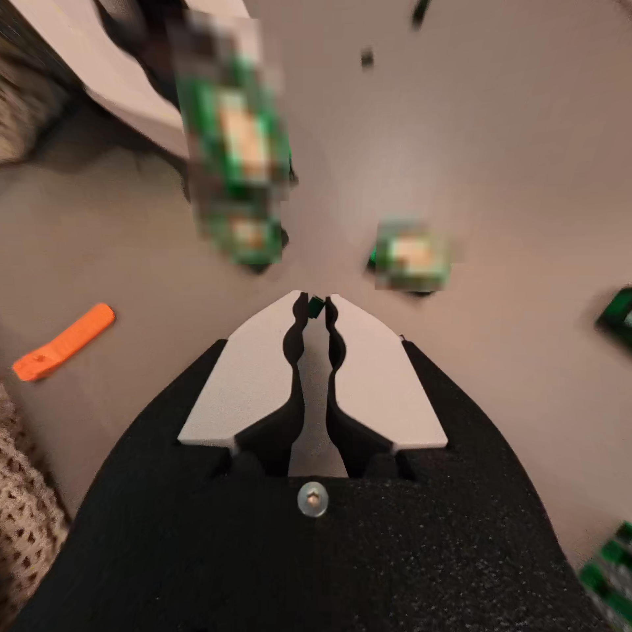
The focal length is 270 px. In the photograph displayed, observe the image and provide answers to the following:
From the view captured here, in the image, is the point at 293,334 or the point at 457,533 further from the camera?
the point at 293,334

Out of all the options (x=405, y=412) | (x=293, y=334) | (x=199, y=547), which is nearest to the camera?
(x=199, y=547)

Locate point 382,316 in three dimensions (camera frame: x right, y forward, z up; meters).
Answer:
(0.048, 0.189, 0.000)

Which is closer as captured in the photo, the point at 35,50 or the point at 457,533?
the point at 457,533

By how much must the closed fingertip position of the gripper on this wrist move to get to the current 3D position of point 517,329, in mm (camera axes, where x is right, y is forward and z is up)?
(141, 43, -19)

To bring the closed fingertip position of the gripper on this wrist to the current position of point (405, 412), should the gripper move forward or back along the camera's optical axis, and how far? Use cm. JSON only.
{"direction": "back", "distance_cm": 7.3}

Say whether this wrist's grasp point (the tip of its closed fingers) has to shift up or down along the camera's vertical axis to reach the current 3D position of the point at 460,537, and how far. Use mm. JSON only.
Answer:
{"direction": "down", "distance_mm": 47}

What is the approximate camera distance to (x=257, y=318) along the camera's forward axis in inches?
4.13

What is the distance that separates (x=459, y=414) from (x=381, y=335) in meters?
0.036

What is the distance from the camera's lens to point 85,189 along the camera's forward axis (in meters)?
0.200

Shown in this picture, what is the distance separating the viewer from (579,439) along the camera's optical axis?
0.588 feet

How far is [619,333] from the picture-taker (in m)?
0.178

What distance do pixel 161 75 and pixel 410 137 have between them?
17.1cm

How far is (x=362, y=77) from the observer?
200 mm

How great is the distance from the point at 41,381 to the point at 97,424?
5.2 centimetres

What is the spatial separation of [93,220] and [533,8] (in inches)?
14.39

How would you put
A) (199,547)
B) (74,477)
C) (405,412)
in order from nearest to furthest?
(199,547)
(405,412)
(74,477)

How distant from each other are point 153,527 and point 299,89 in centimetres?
25.9

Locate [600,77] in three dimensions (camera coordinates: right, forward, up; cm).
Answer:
(20.9, 19.5, 17.5)

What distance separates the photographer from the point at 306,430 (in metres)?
0.185

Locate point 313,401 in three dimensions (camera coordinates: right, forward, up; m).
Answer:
(-0.002, 0.186, -0.060)

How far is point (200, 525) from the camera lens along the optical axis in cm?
4.6

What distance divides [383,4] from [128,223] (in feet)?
0.836

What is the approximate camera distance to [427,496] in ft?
0.163

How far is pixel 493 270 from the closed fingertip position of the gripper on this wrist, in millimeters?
136

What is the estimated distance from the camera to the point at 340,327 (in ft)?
0.332

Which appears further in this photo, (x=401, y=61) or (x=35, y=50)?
(x=401, y=61)
